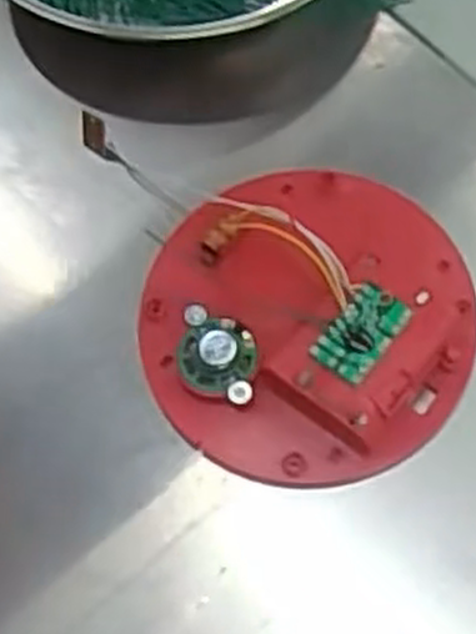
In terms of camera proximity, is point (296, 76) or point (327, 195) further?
point (296, 76)

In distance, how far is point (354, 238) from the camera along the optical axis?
373 mm

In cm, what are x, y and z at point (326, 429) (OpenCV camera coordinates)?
(3.1, 3.9, 34.5)

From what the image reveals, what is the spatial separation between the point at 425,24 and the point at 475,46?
25 mm

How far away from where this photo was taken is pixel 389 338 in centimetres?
34.5

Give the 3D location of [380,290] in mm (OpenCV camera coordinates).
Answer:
(51, -10, 352)

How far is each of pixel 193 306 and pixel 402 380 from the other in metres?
0.08

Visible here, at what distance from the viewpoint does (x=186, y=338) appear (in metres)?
0.36

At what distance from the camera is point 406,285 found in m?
0.35

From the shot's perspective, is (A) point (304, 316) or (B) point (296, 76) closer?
(A) point (304, 316)

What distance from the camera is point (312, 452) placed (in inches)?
13.74

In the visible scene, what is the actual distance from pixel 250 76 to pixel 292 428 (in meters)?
0.18

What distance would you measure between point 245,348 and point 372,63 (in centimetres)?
15.7

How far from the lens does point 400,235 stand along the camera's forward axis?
37.0 centimetres

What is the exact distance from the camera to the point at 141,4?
0.44 m

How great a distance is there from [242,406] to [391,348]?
57mm

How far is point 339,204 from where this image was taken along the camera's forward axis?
385 mm

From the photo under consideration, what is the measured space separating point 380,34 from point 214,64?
0.08 metres

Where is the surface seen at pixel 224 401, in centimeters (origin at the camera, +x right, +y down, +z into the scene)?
(-0.4, 3.0, 35.6)

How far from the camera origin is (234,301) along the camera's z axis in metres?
0.37
